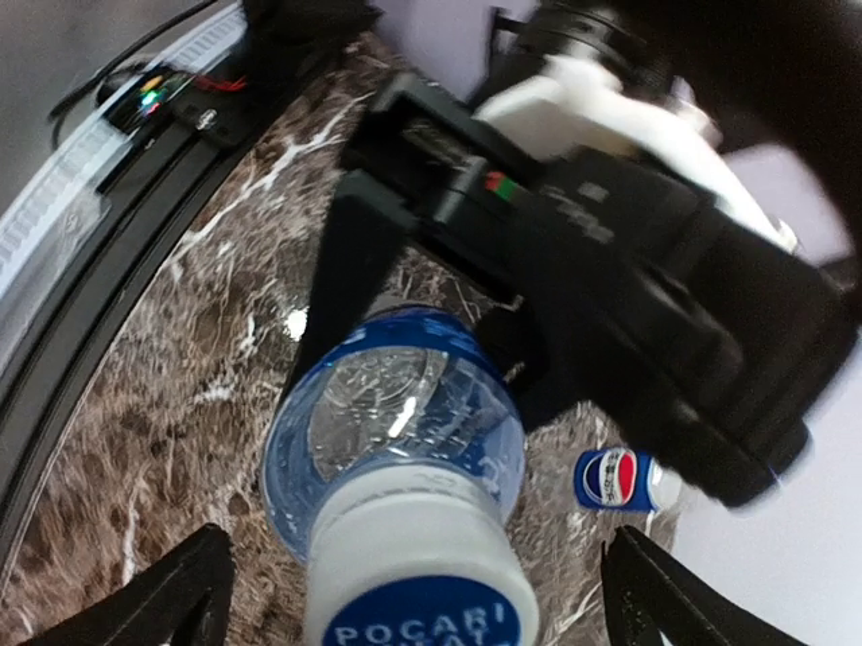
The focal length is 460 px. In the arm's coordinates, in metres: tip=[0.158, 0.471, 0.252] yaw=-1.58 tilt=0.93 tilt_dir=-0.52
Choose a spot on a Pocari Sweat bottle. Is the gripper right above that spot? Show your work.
Pocari Sweat bottle: pixel (393, 456)
Going straight down, the gripper lands at: (230, 493)
Gap right in the image ≈ -0.018 m (as if seen from straight overhead; perspective puts the point's pixel right of the landing spot)
Gap up in the image ≈ 0.022 m
Image right, in the arm's axes = (cos(yaw), sin(yaw)) = (cos(-1.58), sin(-1.58)) = (-0.009, -1.000)
Image up, in the arm's axes = (-sin(yaw), cos(yaw)) = (1.000, -0.009)
Move = gap right · image right + gap up · image up = -0.018 · (-0.009, -1.000) + 0.022 · (1.000, -0.009) = (0.022, 0.018) m
Target = tip + move = (0.158, 0.471) + (0.022, 0.018) = (0.180, 0.489) m
Distance to move = √(0.022² + 0.018²) = 0.028 m
Lined up (within 0.02 m)? 0.028 ≥ 0.02, so no
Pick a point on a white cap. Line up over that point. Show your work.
White cap: pixel (414, 564)
Going straight down, the gripper lands at: (230, 493)
Gap right in the image ≈ -0.030 m (as if seen from straight overhead; perspective puts the point's pixel right of the landing spot)
Gap up in the image ≈ 0.009 m (as if seen from straight overhead; perspective puts the point's pixel below the landing spot)
Image right, in the arm's axes = (cos(yaw), sin(yaw)) = (cos(-1.58), sin(-1.58)) = (-0.009, -1.000)
Image up, in the arm's axes = (-sin(yaw), cos(yaw)) = (1.000, -0.009)
Move = gap right · image right + gap up · image up = -0.030 · (-0.009, -1.000) + 0.009 · (1.000, -0.009) = (0.009, 0.030) m
Target = tip + move = (0.158, 0.471) + (0.009, 0.030) = (0.167, 0.501) m
Distance to move = √(0.009² + 0.030²) = 0.031 m
Already lined up (within 0.02 m)? 0.031 ≥ 0.02, so no
